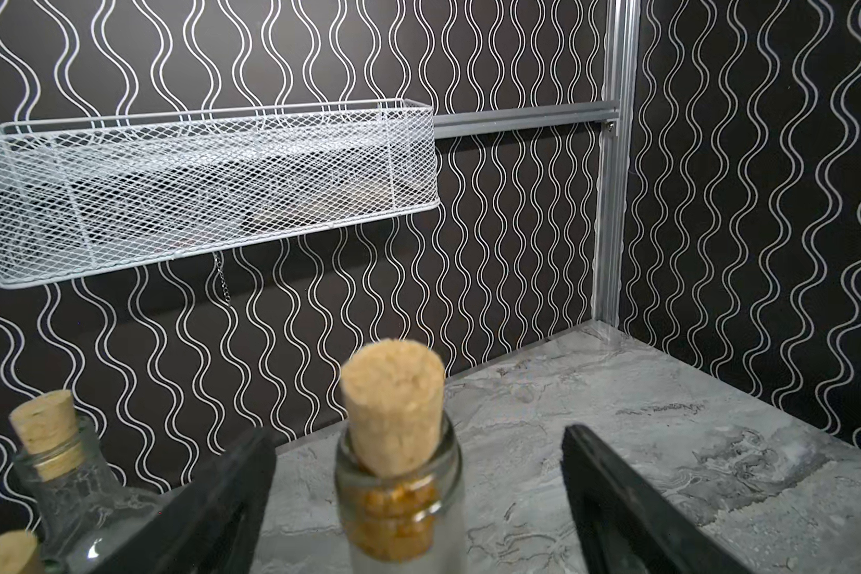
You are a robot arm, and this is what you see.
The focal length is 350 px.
* **EE-frame vertical error the cork located at column 392, row 387:** 3.5 cm up
